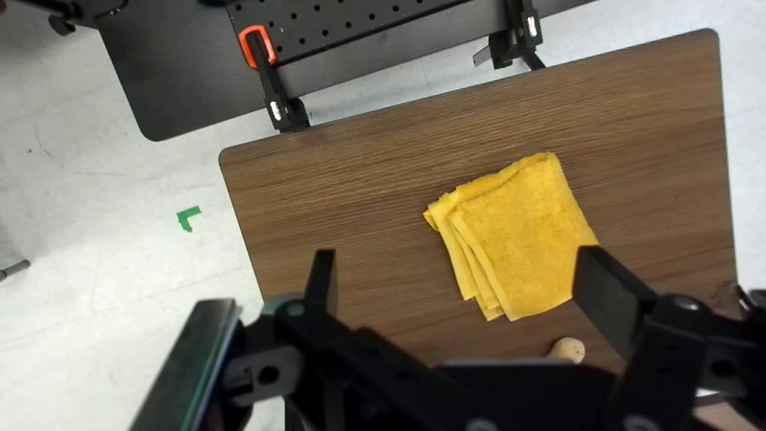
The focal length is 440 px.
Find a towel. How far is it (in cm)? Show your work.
Pixel: (520, 228)
Endpoints: (485, 175), (549, 310)
Span in the image = sqrt((549 - 485)^2 + (310 - 175)^2) = 149 px
True span ≈ 20.1 cm
Distance from the camera = focal length * true span / span in the image = 440 * 20.1 / 149 = 59.4 cm
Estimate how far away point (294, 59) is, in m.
0.469
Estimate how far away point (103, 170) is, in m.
1.253
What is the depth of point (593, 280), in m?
0.147
